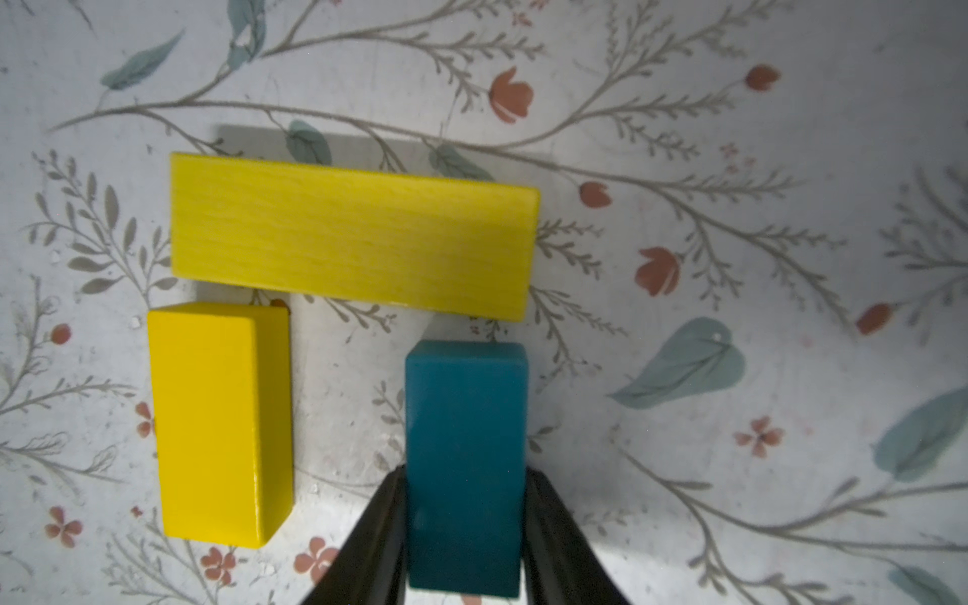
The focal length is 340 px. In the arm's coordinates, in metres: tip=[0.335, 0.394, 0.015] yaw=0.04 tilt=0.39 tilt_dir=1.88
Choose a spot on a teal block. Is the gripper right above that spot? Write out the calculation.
Teal block: at (467, 419)
Where the gripper would land: (472, 489)
Error right in the image ≈ 0.000 m
Error up in the image ≈ 0.024 m
Image right, in the arm's axes = (cos(yaw), sin(yaw)) = (cos(0.04), sin(0.04)) = (0.999, 0.040)
Image up, in the arm's axes = (-sin(yaw), cos(yaw)) = (-0.040, 0.999)
Move = error right × image right + error up × image up = 0.000 × (0.999, 0.040) + 0.024 × (-0.040, 0.999) = (-0.001, 0.024) m
New position = tip + move = (0.335, 0.394) + (-0.001, 0.024) = (0.334, 0.418) m
Length of the move = √((-0.001)² + 0.024²) = 0.024 m
Lined up (within 0.02 m)? 0.024 ≥ 0.02, so no
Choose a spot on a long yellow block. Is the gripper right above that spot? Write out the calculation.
Long yellow block: at (351, 235)
Where the gripper would land: (472, 489)
Error right in the image ≈ -0.027 m
Error up in the image ≈ 0.064 m
Image right, in the arm's axes = (cos(yaw), sin(yaw)) = (cos(0.04), sin(0.04)) = (0.999, 0.040)
Image up, in the arm's axes = (-sin(yaw), cos(yaw)) = (-0.040, 0.999)
Move = error right × image right + error up × image up = -0.027 × (0.999, 0.040) + 0.064 × (-0.040, 0.999) = (-0.030, 0.063) m
New position = tip + move = (0.335, 0.394) + (-0.030, 0.063) = (0.305, 0.457) m
Length of the move = √((-0.030)² + 0.063²) = 0.070 m
Lined up (within 0.02 m)? 0.070 ≥ 0.02, so no
